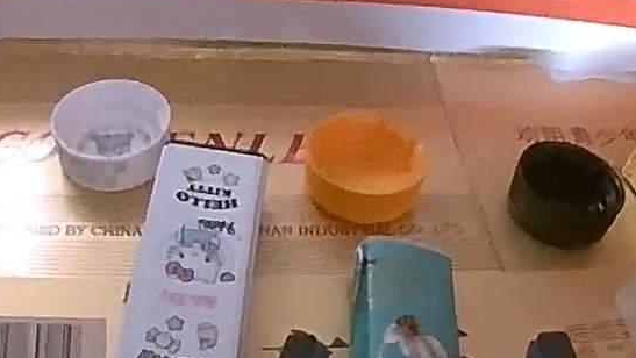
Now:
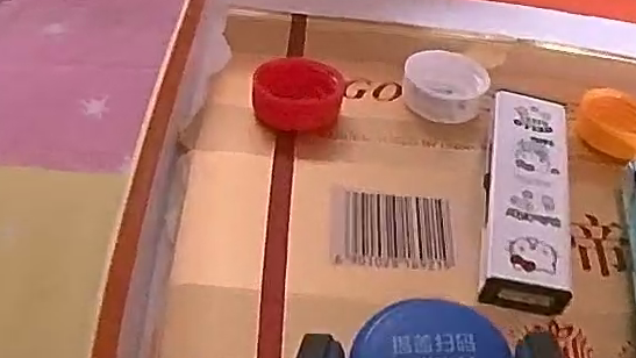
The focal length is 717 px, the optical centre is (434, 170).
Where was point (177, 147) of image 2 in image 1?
out of view
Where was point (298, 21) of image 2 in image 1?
out of view
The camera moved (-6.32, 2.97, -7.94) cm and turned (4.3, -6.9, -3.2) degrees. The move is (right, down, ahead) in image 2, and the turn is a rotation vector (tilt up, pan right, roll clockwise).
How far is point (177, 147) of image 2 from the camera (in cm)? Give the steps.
In image 1: out of view, so can't triangulate
Depth by eye ≈ 21.0 cm
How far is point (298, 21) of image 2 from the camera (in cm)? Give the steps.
In image 1: out of view, so can't triangulate
Depth by eye ≈ 27.8 cm
